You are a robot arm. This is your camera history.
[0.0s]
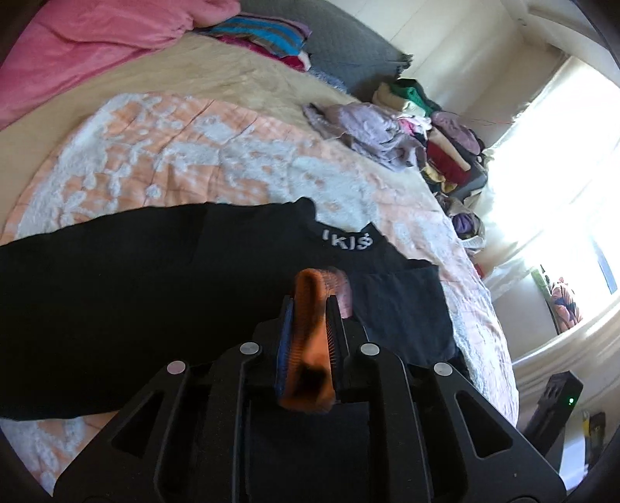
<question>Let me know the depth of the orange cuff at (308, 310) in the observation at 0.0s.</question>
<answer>5.1 inches</answer>
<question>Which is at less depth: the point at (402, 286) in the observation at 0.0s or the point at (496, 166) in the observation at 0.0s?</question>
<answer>the point at (402, 286) in the observation at 0.0s</answer>
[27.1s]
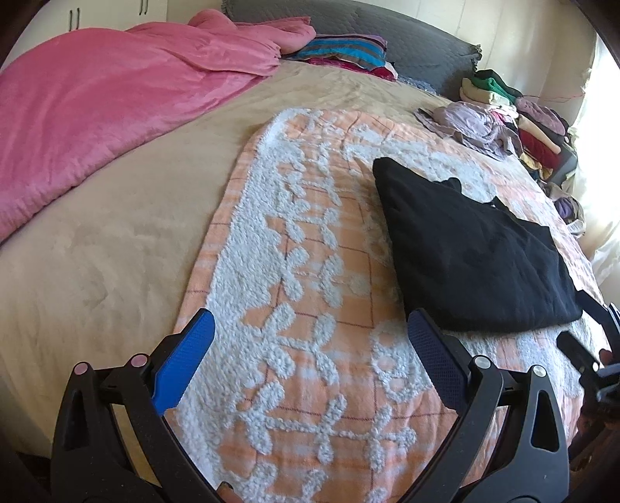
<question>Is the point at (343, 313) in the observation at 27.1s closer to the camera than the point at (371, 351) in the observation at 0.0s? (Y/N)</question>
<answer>N</answer>
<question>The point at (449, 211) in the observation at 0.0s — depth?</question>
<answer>57.6 inches</answer>
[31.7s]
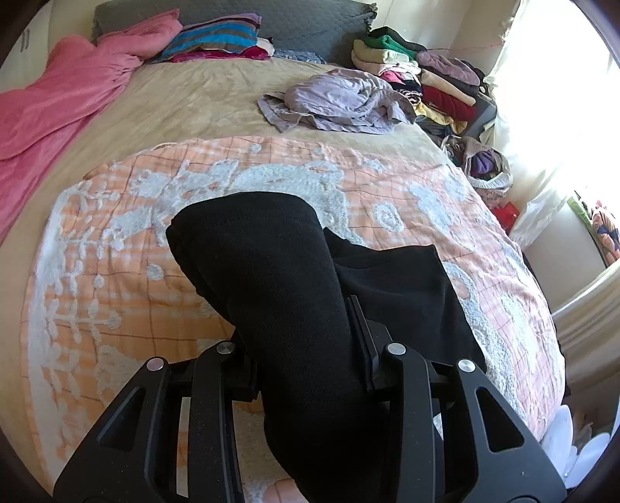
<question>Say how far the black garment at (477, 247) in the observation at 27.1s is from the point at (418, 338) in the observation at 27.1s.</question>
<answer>7.9 inches</answer>
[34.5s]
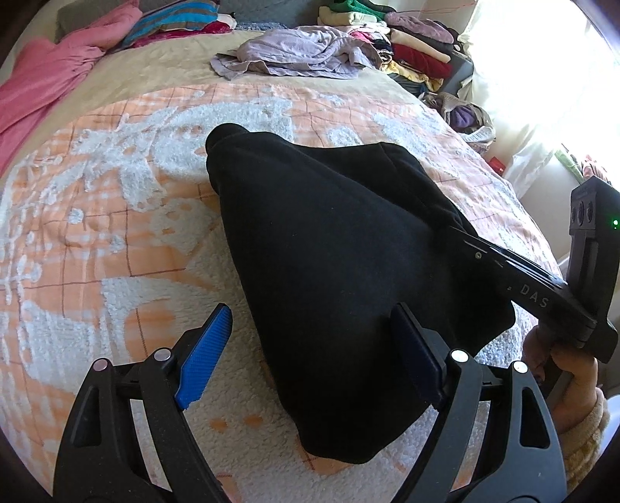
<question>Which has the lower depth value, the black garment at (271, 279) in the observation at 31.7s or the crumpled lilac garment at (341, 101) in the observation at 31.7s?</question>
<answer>the black garment</answer>
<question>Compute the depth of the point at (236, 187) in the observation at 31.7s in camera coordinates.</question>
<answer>13.4 inches</answer>
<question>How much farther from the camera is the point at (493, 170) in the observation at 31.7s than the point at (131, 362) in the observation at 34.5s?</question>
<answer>40.2 inches</answer>
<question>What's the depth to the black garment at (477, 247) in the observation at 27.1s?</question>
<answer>9.0 inches</answer>
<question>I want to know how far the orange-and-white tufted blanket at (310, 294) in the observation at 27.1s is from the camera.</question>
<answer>7.7 inches</answer>
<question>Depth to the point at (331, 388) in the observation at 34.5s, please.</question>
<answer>3.8 inches</answer>
